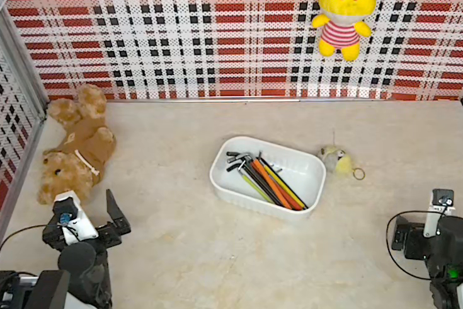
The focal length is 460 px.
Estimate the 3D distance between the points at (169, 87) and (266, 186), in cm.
42.9
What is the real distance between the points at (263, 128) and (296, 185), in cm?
19.3
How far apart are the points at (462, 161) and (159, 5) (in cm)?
80.9
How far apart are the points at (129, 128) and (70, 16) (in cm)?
30.4
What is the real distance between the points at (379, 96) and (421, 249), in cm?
54.2
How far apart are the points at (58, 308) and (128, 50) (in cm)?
78.7
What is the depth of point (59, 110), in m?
1.124
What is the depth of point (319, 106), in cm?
127.1
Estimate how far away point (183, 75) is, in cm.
125.0
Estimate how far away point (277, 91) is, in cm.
128.1
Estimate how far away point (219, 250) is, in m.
0.968
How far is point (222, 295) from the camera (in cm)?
90.5
